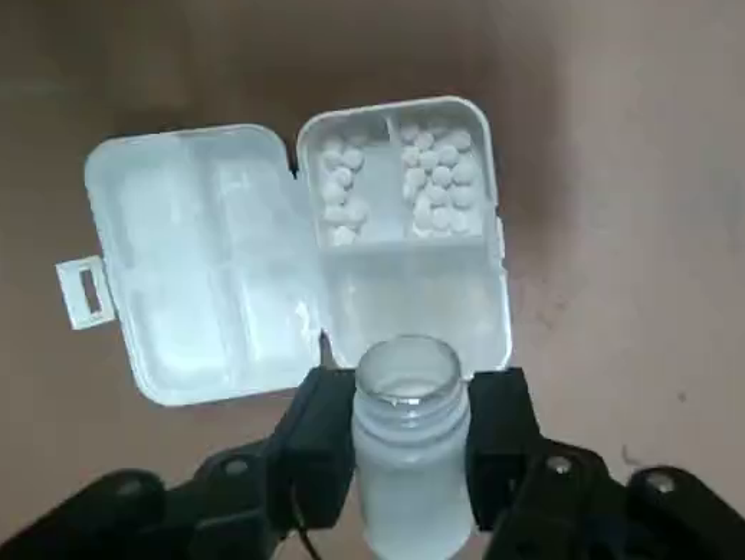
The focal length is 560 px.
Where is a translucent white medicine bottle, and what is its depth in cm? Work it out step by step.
Position in the image: (407, 459)
Endpoints: (355, 450), (465, 447)
Span in pixels = √((465 - 355)² + (450 - 447)²) = 110 px
Physical span ≈ 2.4 cm
Distance from the camera = focal length · physical span / span in pixels = 560 · 2.4 / 110 = 12.2 cm
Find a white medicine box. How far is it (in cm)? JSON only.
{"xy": [305, 246], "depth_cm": 22.1}
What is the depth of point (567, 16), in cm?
21.1
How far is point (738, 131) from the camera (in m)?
0.217
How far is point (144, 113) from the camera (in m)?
0.227
